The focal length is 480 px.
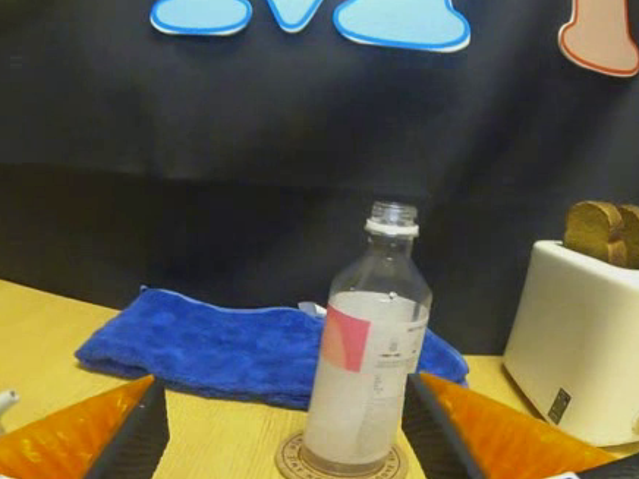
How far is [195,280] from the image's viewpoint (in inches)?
20.07

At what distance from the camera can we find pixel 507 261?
0.50m

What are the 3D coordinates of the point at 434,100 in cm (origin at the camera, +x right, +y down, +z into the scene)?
(12.5, -16.4, 46.4)

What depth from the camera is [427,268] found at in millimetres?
503

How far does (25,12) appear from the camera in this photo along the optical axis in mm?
430

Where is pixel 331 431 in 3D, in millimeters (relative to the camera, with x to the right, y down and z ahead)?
(10, 134, 263)

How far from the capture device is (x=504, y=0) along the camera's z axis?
441 millimetres

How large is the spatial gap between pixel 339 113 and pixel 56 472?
44.5 centimetres

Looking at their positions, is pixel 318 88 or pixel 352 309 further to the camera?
pixel 318 88

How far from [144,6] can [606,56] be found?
1.851ft

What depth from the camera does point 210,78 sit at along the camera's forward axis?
0.46 m

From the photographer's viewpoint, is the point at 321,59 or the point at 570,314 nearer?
the point at 570,314

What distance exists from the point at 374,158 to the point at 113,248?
0.32 m

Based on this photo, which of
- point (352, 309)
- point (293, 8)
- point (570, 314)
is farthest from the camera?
point (293, 8)

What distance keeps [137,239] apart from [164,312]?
10.3cm

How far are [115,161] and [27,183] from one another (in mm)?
129

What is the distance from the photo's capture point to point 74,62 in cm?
44.7

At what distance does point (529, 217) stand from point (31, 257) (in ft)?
1.98

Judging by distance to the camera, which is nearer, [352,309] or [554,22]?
[352,309]

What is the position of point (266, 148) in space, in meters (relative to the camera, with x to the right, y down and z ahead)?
(-0.055, -0.107, 0.473)

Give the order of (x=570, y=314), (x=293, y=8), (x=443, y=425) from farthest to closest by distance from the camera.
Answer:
(x=293, y=8) > (x=570, y=314) > (x=443, y=425)

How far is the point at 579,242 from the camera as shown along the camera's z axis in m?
0.38

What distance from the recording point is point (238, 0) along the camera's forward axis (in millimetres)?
438
